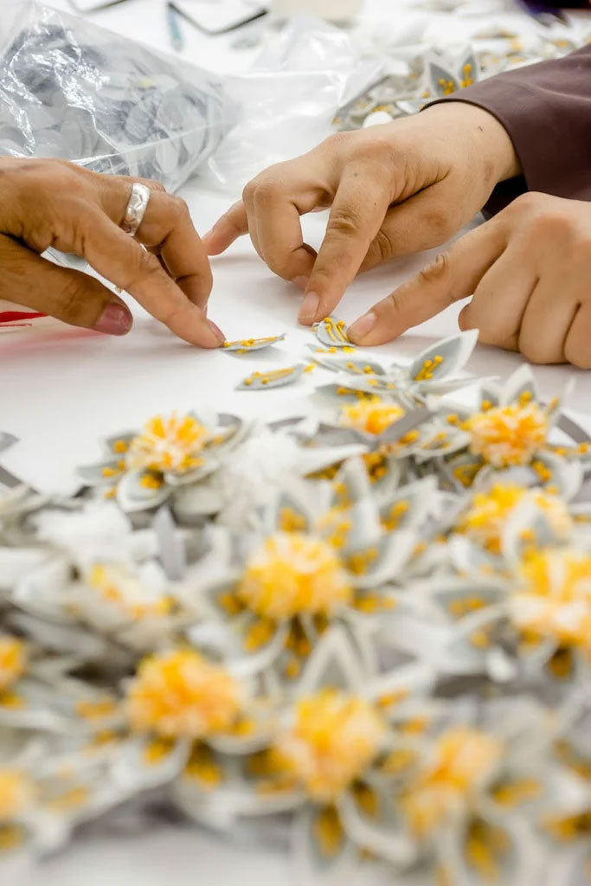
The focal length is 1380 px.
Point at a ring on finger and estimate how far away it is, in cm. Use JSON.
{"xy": [136, 208], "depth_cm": 58.4}
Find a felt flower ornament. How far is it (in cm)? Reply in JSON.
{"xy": [318, 758], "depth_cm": 38.1}
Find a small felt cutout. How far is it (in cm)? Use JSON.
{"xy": [272, 378], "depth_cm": 55.0}
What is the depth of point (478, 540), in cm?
43.1
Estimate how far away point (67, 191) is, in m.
0.551
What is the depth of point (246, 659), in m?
0.399
